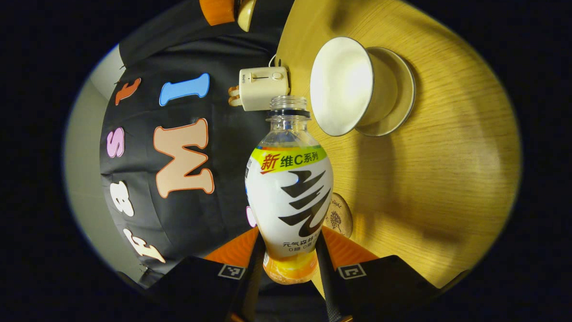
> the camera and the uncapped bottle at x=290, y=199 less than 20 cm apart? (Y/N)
Y
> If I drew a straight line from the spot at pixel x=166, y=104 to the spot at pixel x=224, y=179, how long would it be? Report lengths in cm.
About 61.1 cm, straight-line.
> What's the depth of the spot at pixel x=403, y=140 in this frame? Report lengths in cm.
Around 10.6 cm.
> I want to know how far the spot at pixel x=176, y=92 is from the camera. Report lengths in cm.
It's 62.9 cm away.
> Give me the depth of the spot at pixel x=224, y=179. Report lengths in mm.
I'd estimate 695 mm.
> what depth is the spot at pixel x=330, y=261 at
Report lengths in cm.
It's about 7.3 cm away.
